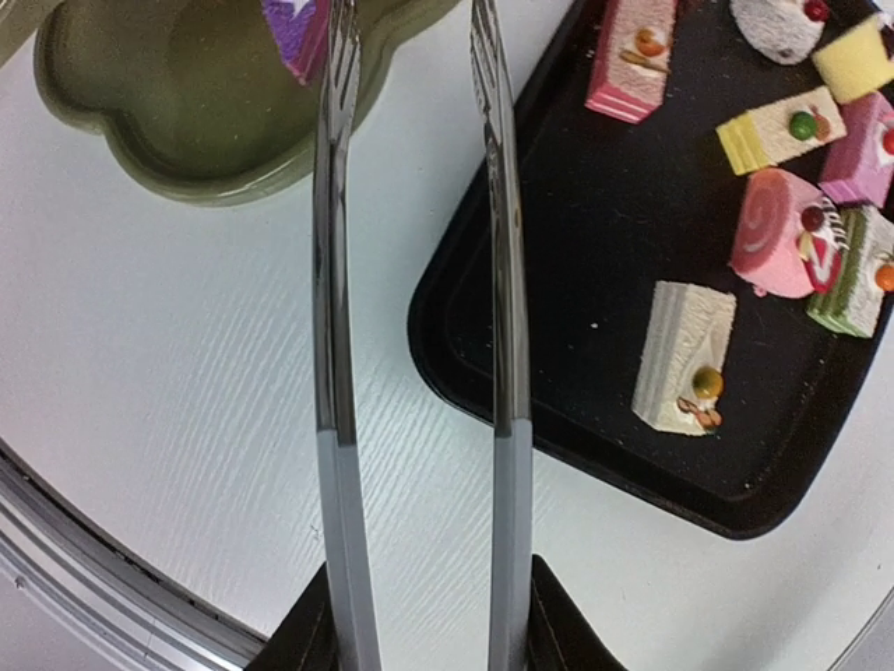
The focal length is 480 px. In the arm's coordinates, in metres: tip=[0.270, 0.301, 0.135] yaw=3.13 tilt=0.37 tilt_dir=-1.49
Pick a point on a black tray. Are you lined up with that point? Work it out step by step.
Black tray: at (601, 252)
Going straight down, the gripper lands at: (443, 417)
Offset right in the picture ≈ 0.075 m
Offset up in the picture ≈ 0.078 m
Picture right, in the arm's axes = (cos(yaw), sin(yaw)) = (cos(3.13), sin(3.13)) = (-1.000, 0.012)
Picture up, in the arm's axes = (-sin(yaw), cos(yaw)) = (-0.012, -1.000)
Move = offset right × picture right + offset up × picture up = 0.075 × (-1.000, 0.012) + 0.078 × (-0.012, -1.000) = (-0.076, -0.077) m
Target = tip + move = (0.270, 0.301) + (-0.076, -0.077) = (0.194, 0.224) m
Distance to move = √((-0.076)² + (-0.077)²) = 0.108 m
Lined up (within 0.02 m)? 0.108 ≥ 0.02, so no
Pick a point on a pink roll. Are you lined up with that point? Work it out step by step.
Pink roll: at (782, 229)
Going straight down, the gripper lands at: (443, 417)
Offset right in the picture ≈ 0.150 m
Offset up in the picture ≈ 0.089 m
Picture right, in the arm's axes = (cos(yaw), sin(yaw)) = (cos(3.13), sin(3.13)) = (-1.000, 0.012)
Picture up, in the arm's axes = (-sin(yaw), cos(yaw)) = (-0.012, -1.000)
Move = offset right × picture right + offset up × picture up = 0.150 × (-1.000, 0.012) + 0.089 × (-0.012, -1.000) = (-0.151, -0.087) m
Target = tip + move = (0.270, 0.301) + (-0.151, -0.087) = (0.119, 0.214) m
Distance to move = √((-0.151)² + (-0.087)²) = 0.174 m
Lined up (within 0.02 m)? 0.174 ≥ 0.02, so no
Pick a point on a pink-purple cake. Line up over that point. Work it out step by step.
Pink-purple cake: at (296, 32)
Going straight down, the gripper lands at: (443, 417)
Offset right in the picture ≈ -0.062 m
Offset up in the picture ≈ 0.176 m
Picture right, in the arm's axes = (cos(yaw), sin(yaw)) = (cos(3.13), sin(3.13)) = (-1.000, 0.012)
Picture up, in the arm's axes = (-sin(yaw), cos(yaw)) = (-0.012, -1.000)
Move = offset right × picture right + offset up × picture up = -0.062 × (-1.000, 0.012) + 0.176 × (-0.012, -1.000) = (0.060, -0.177) m
Target = tip + move = (0.270, 0.301) + (0.060, -0.177) = (0.330, 0.124) m
Distance to move = √(0.060² + (-0.177)²) = 0.187 m
Lined up to begin with (within 0.02 m)? 0.187 ≥ 0.02, so no
